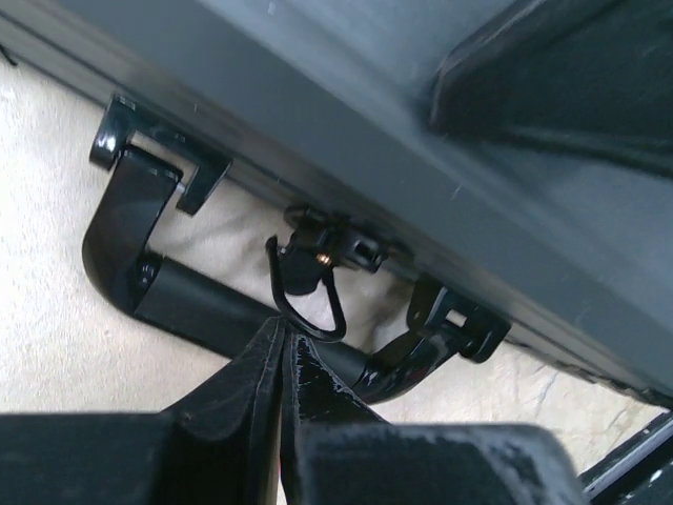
distance camera to pixel (95, 195)	0.159 metres
pixel (328, 357) to pixel (95, 195) straight line	0.106 metres
greater camera distance (pixel (210, 363), pixel (325, 260))	pixel (210, 363)
depth of pixel (667, 420)	0.296 metres
pixel (404, 201) vs pixel (195, 258) farther	pixel (195, 258)
pixel (328, 357) observed depth	0.176 metres
